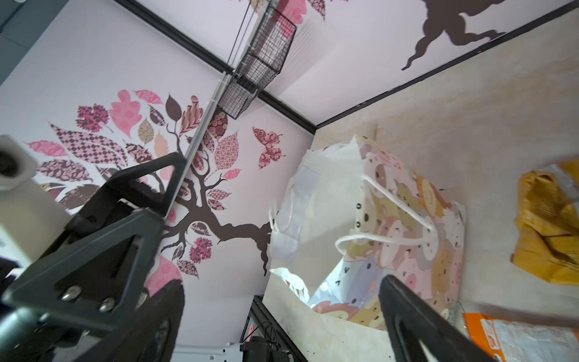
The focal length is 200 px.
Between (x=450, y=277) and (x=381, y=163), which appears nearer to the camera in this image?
(x=381, y=163)

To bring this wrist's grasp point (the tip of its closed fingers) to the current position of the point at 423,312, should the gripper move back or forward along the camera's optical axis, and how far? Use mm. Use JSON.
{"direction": "back", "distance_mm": 26}

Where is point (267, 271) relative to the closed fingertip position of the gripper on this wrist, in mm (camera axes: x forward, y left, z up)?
(751, 58, -340)

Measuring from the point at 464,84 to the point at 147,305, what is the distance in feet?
1.997

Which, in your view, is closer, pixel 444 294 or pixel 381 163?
pixel 381 163

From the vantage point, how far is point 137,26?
0.704m

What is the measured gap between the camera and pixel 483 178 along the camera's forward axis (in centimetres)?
33.8

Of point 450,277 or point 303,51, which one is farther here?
point 303,51

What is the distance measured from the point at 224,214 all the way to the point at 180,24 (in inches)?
25.96

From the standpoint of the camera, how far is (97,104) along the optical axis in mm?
640

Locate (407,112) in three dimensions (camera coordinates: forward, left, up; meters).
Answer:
(0.532, -0.333, 0.147)

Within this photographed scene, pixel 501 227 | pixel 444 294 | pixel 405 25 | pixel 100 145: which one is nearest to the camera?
pixel 444 294

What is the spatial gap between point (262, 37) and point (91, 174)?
2.137ft

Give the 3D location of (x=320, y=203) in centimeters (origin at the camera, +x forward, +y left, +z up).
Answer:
(38.1, -7.4, -5.5)

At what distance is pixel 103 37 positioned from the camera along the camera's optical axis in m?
0.658

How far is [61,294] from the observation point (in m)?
0.122

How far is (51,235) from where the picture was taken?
16.0 cm

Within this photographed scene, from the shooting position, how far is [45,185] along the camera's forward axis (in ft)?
1.881

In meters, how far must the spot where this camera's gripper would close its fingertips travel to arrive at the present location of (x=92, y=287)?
0.130

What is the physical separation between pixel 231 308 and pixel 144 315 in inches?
33.05

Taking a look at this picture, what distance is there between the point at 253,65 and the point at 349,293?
0.738m

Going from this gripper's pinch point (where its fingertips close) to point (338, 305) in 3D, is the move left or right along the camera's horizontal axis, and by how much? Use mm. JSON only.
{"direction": "right", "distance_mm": 59}

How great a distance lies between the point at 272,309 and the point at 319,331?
241mm

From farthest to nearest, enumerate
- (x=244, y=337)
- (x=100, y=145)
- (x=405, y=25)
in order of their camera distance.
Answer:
(x=244, y=337) > (x=100, y=145) > (x=405, y=25)

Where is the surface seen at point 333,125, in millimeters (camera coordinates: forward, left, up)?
(827, -212, 178)

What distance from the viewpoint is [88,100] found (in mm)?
630

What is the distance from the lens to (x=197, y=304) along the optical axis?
0.721 meters
